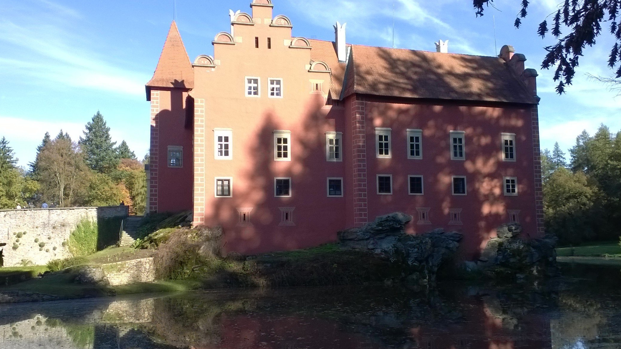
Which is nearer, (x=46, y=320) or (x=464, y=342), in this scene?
(x=464, y=342)

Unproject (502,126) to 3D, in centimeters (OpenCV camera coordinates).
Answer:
(1091, -274, 3182)

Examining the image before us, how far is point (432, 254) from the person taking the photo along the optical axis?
2677cm

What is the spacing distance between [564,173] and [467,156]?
36.2 metres

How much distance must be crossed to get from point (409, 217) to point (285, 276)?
7999 mm

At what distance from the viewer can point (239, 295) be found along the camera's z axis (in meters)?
20.6

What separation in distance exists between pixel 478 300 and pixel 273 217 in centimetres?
1299

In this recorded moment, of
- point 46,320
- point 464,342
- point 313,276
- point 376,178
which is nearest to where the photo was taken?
point 464,342

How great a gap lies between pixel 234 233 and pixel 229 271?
12.8ft

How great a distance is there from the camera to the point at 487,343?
10.5 metres

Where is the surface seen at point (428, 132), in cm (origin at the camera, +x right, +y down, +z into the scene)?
(647, -233, 3064)

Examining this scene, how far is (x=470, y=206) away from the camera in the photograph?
99.9 feet

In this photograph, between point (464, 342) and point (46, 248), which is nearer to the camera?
point (464, 342)

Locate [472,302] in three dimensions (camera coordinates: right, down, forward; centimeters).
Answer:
(520, 410, 1777)

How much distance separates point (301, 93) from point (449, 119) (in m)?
8.32

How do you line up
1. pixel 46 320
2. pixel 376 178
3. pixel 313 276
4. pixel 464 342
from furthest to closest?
pixel 376 178 > pixel 313 276 > pixel 46 320 > pixel 464 342

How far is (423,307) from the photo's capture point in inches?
646

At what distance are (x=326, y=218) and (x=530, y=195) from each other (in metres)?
11.8

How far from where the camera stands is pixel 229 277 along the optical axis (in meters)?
24.2

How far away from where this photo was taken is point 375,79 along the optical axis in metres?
30.5

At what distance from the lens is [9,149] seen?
79374mm

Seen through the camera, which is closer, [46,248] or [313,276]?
[313,276]

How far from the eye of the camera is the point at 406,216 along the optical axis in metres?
28.6
